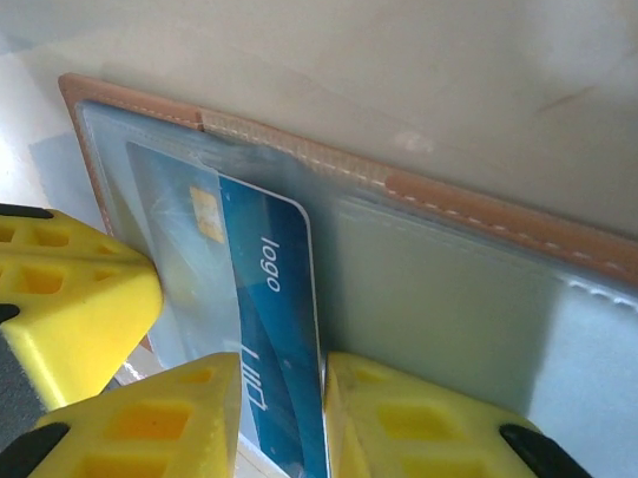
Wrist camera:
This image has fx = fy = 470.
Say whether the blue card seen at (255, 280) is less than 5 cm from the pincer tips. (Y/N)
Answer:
Y
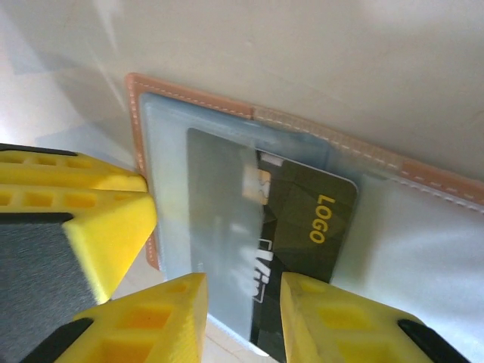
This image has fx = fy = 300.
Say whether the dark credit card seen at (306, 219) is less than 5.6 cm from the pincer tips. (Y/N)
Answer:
Y
